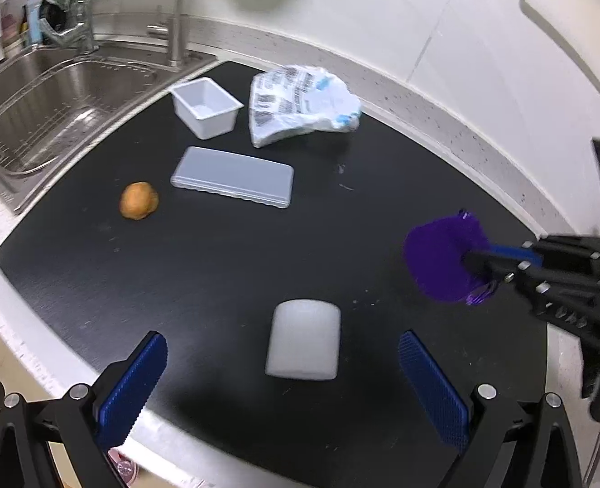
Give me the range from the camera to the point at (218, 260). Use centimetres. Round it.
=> Looking through the camera, the point at (218, 260) is about 21 centimetres away.
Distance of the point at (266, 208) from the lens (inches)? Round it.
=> Along the camera's viewing axis, the point at (266, 208) is 10 inches out.
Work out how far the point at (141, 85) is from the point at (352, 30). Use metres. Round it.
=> From the point at (141, 85) to the point at (352, 30) it is 0.36 metres.
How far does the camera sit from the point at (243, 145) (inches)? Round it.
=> In this image, the depth of the point at (243, 145) is roughly 11 inches.
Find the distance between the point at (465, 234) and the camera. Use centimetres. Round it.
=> Relative to the camera, the point at (465, 234) sits at a depth of 18 centimetres.
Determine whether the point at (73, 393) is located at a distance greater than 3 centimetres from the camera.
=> Yes
